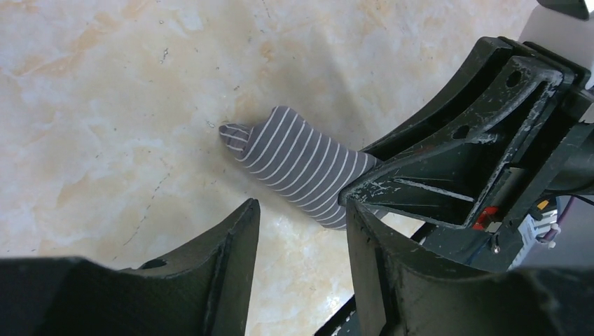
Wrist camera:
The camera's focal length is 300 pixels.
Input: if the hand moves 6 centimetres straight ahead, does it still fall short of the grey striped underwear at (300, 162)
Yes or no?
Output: No
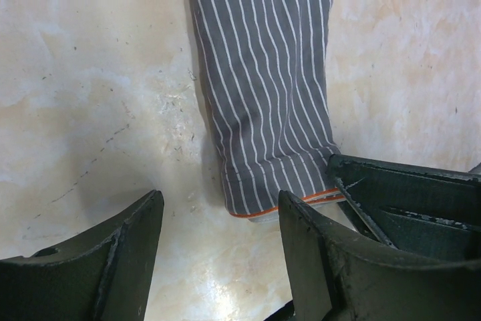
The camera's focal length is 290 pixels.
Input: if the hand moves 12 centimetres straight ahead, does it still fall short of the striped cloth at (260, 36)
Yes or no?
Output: No
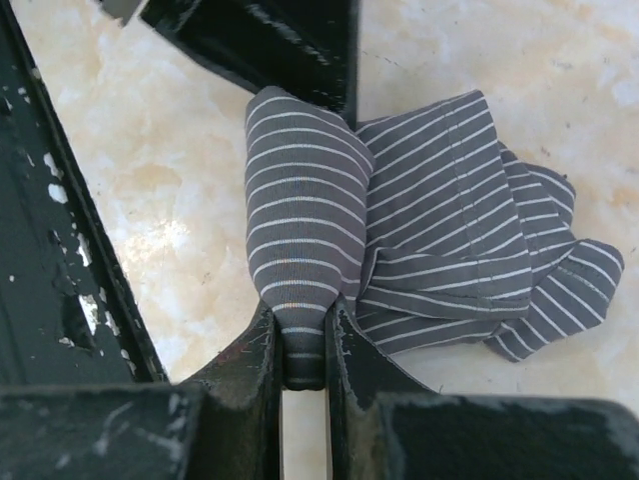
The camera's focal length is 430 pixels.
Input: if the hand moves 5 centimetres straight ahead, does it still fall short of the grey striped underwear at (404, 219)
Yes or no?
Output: No
